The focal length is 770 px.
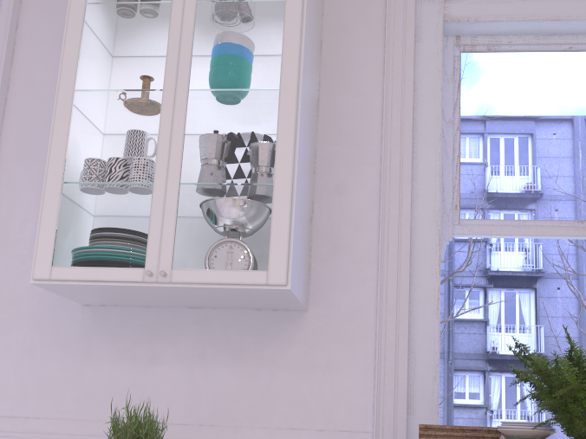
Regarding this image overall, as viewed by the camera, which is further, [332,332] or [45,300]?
[45,300]

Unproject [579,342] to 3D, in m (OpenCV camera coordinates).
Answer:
(2.17, 0.93, 5.68)

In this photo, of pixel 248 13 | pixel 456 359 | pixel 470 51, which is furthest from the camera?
pixel 456 359

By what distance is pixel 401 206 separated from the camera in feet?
8.96

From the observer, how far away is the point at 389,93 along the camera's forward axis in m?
2.85

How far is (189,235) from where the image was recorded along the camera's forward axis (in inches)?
94.4

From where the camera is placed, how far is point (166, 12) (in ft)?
8.63

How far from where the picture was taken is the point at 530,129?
289 centimetres

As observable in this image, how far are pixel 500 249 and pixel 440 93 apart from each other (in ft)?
11.0

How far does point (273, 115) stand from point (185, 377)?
956 mm

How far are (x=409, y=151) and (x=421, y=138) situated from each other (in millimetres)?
87

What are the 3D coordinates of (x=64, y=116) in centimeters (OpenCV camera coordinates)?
(-74, -34, 258)

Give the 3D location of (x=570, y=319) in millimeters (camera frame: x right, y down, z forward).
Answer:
(2124, 761, 5745)

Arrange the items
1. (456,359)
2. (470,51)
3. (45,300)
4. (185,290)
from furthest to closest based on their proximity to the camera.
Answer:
(456,359), (470,51), (45,300), (185,290)

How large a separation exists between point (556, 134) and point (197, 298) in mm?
1469

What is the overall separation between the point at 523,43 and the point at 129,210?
1.64 meters

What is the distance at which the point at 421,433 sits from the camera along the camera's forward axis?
7.23 feet

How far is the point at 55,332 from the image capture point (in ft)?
9.17

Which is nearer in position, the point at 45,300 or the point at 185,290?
the point at 185,290

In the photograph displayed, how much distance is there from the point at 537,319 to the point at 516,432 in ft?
13.0

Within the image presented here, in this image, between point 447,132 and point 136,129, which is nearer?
point 136,129

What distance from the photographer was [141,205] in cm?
245

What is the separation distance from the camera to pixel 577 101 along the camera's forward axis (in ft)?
9.50
